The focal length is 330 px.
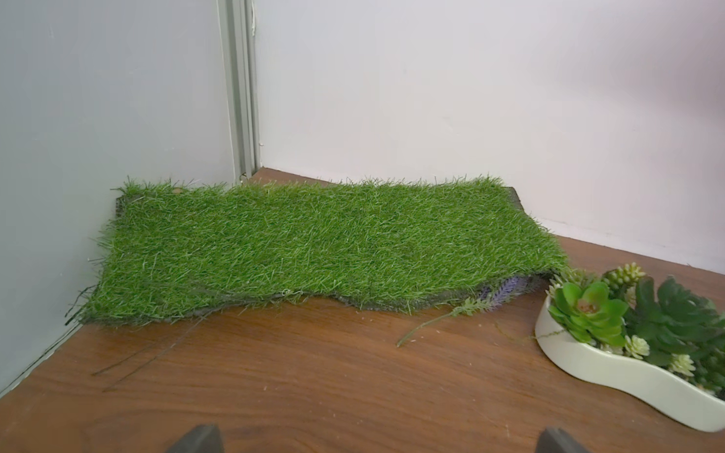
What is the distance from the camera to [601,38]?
1.340 ft

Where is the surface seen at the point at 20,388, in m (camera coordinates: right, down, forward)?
(-0.240, 0.107, 0.234)

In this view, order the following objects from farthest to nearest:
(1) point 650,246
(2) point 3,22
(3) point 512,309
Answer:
(1) point 650,246, (3) point 512,309, (2) point 3,22

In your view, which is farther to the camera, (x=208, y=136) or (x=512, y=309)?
(x=208, y=136)

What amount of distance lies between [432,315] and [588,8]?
39.3cm

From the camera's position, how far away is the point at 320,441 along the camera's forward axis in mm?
220

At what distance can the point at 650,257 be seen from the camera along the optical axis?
501mm

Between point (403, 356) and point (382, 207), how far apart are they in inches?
6.92

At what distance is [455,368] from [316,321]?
0.437 ft

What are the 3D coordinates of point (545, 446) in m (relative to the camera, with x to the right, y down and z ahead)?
(0.049, 0.055, 0.082)

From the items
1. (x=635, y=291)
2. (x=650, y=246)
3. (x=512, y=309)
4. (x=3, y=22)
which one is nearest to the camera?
(x=3, y=22)

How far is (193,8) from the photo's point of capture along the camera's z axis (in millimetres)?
400

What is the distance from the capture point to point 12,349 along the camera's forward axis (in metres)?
0.243

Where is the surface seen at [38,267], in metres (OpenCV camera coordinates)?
(-0.245, 0.030, 0.257)

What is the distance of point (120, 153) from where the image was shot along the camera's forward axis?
1.057ft

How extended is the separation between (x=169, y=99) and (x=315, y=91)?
0.666 feet

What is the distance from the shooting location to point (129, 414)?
22.4 cm

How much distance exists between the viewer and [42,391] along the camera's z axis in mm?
233

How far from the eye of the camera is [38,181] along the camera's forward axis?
0.824 feet

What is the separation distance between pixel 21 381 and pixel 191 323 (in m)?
0.113

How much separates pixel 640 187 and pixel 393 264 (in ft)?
1.342

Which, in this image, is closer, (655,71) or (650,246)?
(655,71)
